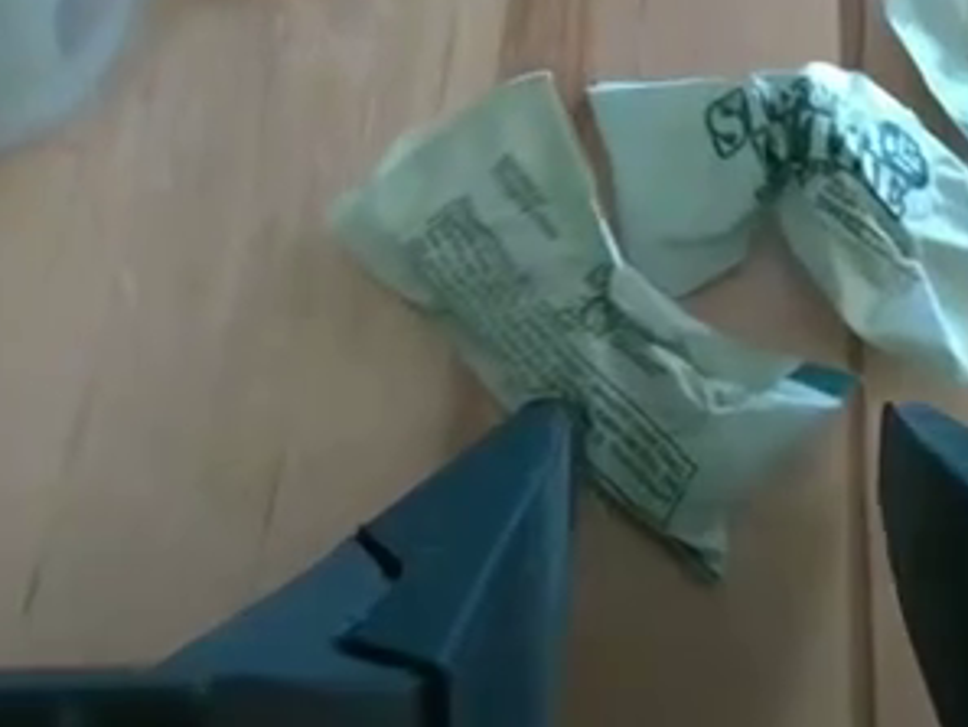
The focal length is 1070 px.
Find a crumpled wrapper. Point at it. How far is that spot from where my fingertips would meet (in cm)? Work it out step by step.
Where the fingertips would meet: pixel (748, 462), depth: about 10.9 cm
Crumpled wrapper: pixel (653, 334), depth: about 10.9 cm
Forward = object depth - fingertip depth = 10.9 - 10.9 = 0.0 cm
Right of the fingertips: about -1.0 cm
Down from the fingertips: about -1.3 cm
Straight-line distance = sqrt(forward^2 + right^2 + down^2) = sqrt(0.0^2 + (-1.0)^2 + (-1.3)^2) = 1.6 cm
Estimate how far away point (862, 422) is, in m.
0.118
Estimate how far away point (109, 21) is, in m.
0.121
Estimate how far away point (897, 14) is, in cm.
14.0
